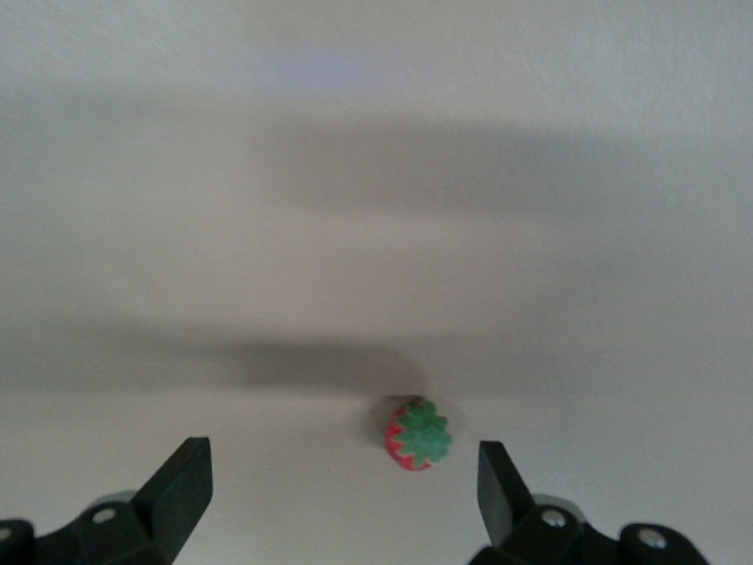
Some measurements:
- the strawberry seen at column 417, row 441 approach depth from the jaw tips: 4 cm
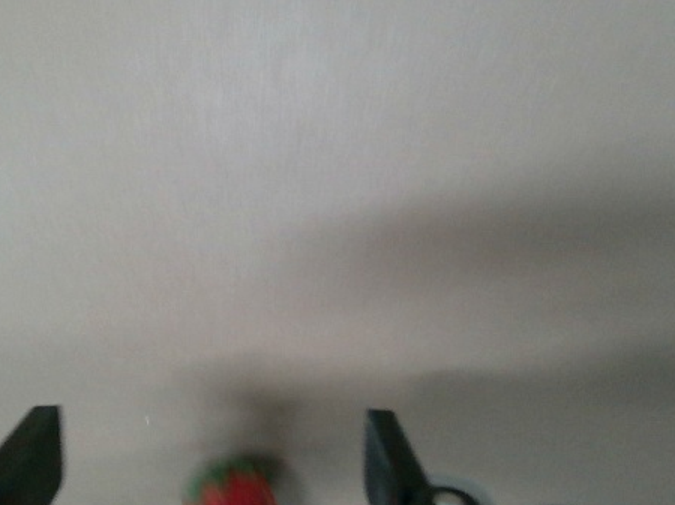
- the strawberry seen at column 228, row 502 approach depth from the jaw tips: 2 cm
